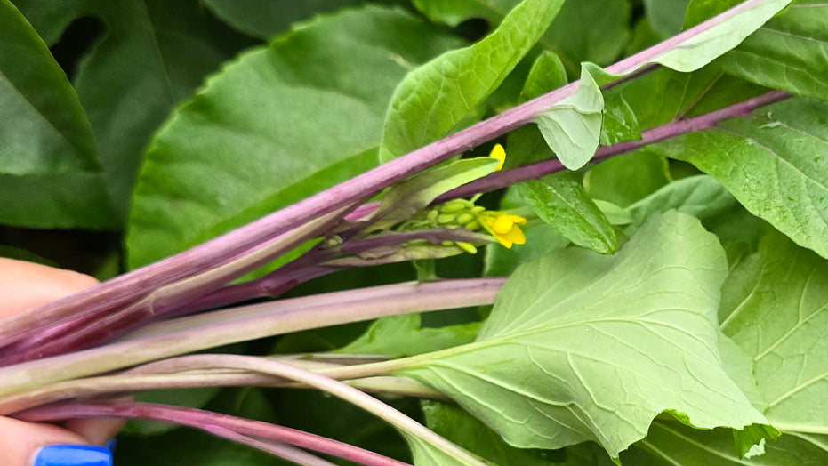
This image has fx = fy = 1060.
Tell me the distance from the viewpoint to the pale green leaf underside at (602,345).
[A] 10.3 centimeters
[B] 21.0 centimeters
[B]
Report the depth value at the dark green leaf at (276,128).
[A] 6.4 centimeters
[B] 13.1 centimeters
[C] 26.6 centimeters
[C]
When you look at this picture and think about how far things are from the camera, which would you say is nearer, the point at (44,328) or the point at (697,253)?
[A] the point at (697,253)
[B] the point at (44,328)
[A]
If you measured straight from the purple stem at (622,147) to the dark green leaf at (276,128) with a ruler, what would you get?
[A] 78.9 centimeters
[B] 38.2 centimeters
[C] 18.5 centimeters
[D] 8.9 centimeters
[D]
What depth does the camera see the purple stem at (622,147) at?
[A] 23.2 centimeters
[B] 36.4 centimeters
[A]
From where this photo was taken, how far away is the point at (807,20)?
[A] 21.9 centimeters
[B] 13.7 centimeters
[A]
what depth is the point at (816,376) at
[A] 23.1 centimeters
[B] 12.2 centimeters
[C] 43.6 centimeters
[A]
